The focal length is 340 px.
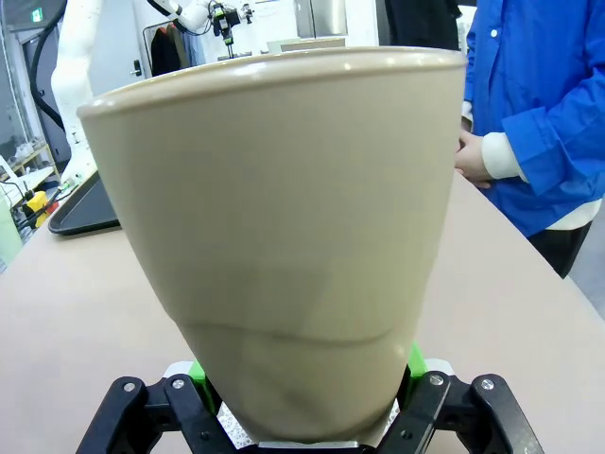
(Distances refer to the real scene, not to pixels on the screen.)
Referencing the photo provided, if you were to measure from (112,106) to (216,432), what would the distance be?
0.078 metres

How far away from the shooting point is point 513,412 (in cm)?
7.2

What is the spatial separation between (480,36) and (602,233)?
188.7cm

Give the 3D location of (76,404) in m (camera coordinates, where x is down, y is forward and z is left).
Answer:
(0.113, 0.175, 0.153)

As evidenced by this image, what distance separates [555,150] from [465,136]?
0.176 meters

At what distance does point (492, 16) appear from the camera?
432 mm

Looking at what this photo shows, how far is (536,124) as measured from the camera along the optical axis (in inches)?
14.88

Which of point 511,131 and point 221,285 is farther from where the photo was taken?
point 511,131

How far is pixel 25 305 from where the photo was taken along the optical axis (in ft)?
0.869

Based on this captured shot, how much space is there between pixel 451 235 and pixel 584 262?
1.765 metres

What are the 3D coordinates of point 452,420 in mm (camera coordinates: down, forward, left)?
(56, 87, -45)

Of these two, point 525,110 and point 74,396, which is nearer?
point 74,396

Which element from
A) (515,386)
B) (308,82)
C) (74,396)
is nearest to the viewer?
(308,82)

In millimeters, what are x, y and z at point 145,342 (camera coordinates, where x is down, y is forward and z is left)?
(77, 221, 114)

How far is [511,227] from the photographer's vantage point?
0.282m

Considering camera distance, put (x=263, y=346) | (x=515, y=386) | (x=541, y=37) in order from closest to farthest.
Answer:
(x=263, y=346) < (x=515, y=386) < (x=541, y=37)

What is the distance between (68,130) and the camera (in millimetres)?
755

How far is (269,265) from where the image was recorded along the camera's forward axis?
60mm

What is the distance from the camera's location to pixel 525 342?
18.2cm

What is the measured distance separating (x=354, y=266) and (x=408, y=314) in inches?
1.09

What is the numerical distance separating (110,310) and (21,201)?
998 millimetres

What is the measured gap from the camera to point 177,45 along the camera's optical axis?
10.942 ft

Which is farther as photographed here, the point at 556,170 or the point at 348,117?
the point at 556,170
